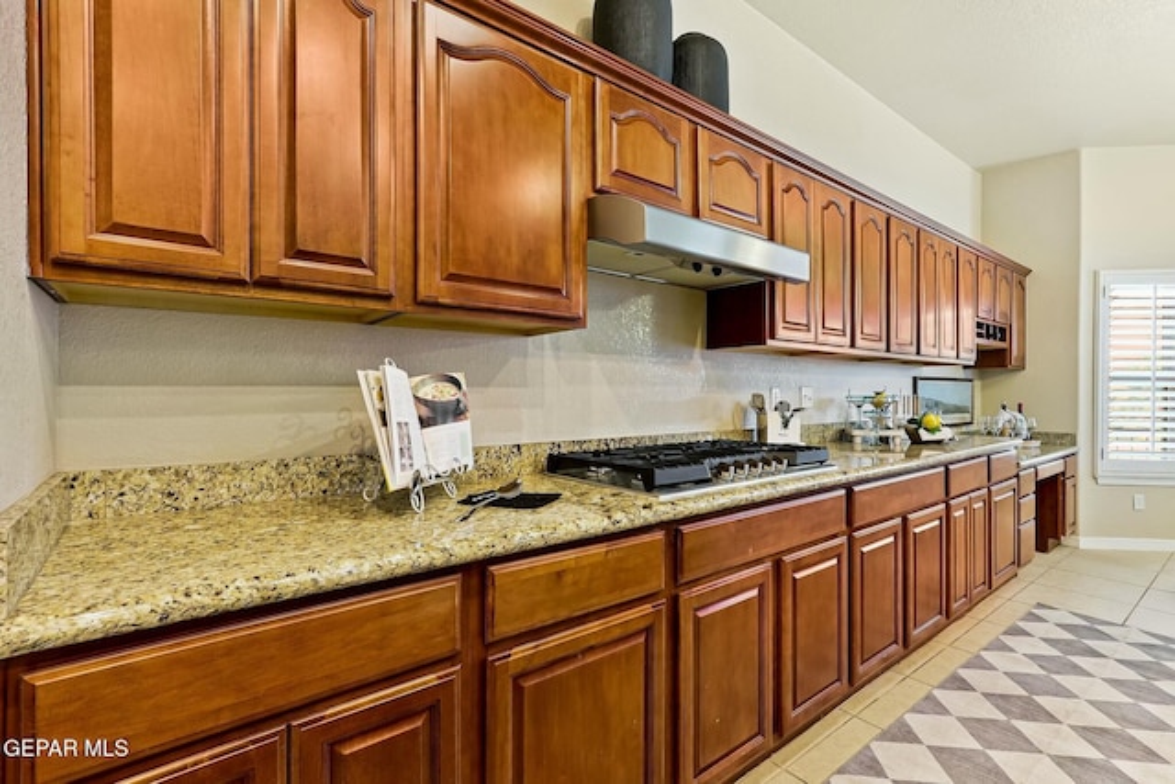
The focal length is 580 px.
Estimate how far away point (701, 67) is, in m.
2.258
